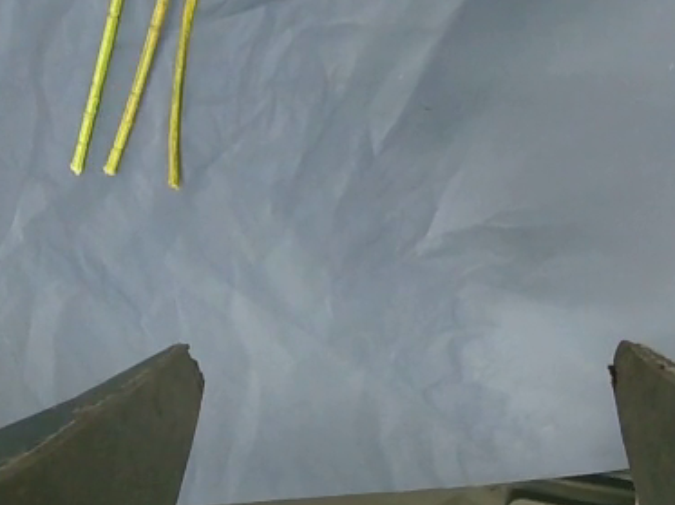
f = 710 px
Question: What distance separates the spot at pixel <66, 375> from the camera in centimeters?
Answer: 46.1 cm

Question: Report the depth value at the spot at pixel <335, 415>. (Unit: centimeters)
Answer: 39.1 cm

Question: Is the spot at pixel <172, 493> less than 7.7 cm away from where the picture was taken? Write 1 for yes and 0 for no.
Answer: 0

Question: Estimate how far from the lens the spot at pixel <66, 265> is. (Unit: centimeters)
Answer: 43.9 cm

Question: Please report the distance between the lens and the spot at pixel <607, 390>. (Unit: centimeters)
Answer: 32.9 cm

Question: So how far away from us is the spot at pixel <674, 111> in this picture in centimeters?
Answer: 29.0 cm

Question: Please report the distance between the lens and the spot at pixel <420, 440>. (Unit: centimeters)
Answer: 37.4 cm

